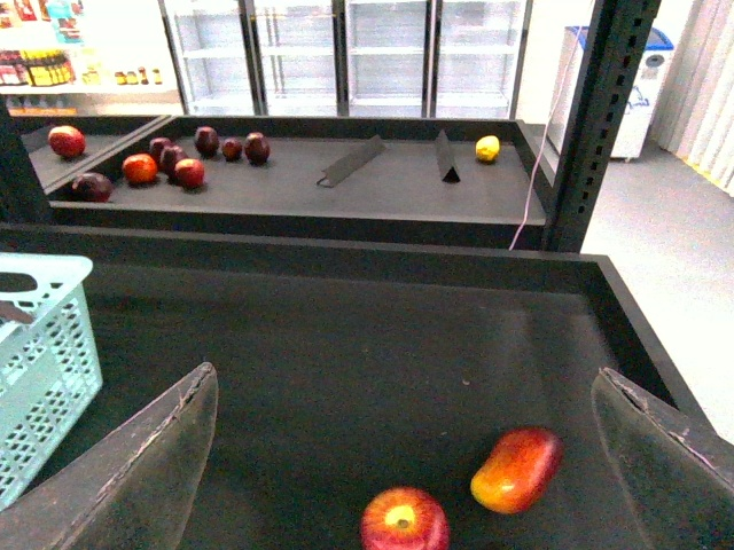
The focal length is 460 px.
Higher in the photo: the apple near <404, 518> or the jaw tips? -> The jaw tips.
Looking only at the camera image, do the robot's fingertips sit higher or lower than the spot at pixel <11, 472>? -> Higher.
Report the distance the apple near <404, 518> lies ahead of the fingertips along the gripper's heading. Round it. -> 17 centimetres.
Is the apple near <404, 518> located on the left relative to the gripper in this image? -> No.
